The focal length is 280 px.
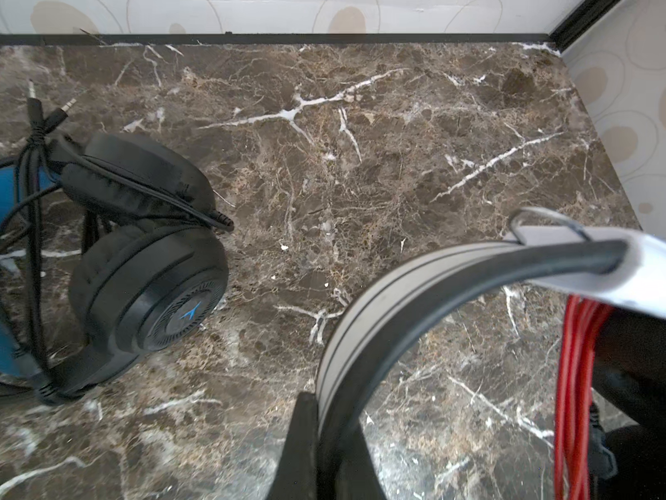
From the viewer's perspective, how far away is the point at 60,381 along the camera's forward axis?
6.72 inches

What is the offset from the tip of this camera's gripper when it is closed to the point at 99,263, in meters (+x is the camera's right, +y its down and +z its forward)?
(-0.130, -0.044, 0.062)

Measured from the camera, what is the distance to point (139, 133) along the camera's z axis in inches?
10.80

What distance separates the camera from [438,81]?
1.316 ft

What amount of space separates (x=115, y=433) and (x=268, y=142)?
28.5cm

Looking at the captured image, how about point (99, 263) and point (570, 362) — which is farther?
point (99, 263)

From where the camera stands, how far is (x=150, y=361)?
234 mm

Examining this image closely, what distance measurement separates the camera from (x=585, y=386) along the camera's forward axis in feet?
0.376

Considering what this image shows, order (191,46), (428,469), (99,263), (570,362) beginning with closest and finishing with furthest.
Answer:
(570,362) → (99,263) → (428,469) → (191,46)

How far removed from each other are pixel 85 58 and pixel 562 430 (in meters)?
0.461

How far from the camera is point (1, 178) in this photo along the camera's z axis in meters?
0.195

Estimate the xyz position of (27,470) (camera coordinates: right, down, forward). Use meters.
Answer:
(-0.227, 0.152, 0.198)

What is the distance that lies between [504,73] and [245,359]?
0.525 metres

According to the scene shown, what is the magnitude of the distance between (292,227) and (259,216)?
0.036 metres

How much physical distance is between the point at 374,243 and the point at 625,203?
42.2cm

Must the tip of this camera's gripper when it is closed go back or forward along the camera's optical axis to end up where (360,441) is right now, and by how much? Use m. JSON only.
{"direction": "back", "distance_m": 0.023}

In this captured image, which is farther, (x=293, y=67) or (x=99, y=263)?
(x=293, y=67)

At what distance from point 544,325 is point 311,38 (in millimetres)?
453

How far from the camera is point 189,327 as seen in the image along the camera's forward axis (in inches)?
8.67

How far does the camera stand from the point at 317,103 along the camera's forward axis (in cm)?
33.9

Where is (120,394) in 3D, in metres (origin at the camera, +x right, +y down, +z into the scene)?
(-0.175, 0.111, 0.223)

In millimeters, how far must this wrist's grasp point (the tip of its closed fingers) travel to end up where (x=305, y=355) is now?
182

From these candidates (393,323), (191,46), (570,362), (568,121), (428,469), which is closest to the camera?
(393,323)

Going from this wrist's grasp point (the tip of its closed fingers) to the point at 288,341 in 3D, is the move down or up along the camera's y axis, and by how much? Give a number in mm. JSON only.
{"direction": "down", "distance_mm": 31}

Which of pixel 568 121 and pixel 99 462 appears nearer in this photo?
pixel 99 462

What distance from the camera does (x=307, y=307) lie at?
280 millimetres

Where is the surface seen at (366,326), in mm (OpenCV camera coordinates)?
(9, 20, 80)
